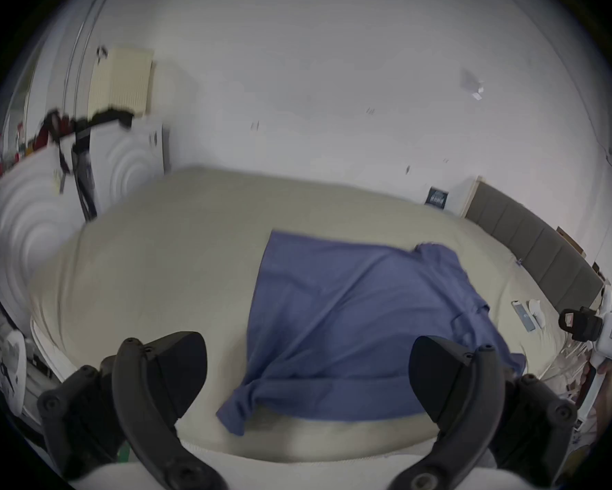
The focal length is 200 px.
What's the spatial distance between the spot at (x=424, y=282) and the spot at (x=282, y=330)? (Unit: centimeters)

39 cm

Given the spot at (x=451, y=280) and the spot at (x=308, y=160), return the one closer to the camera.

The spot at (x=451, y=280)

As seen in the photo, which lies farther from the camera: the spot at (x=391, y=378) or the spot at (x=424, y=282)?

The spot at (x=424, y=282)

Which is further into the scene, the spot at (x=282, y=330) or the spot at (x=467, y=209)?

The spot at (x=467, y=209)

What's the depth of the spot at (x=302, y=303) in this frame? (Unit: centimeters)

36 cm

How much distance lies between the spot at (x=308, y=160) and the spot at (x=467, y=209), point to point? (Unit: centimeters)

120 cm

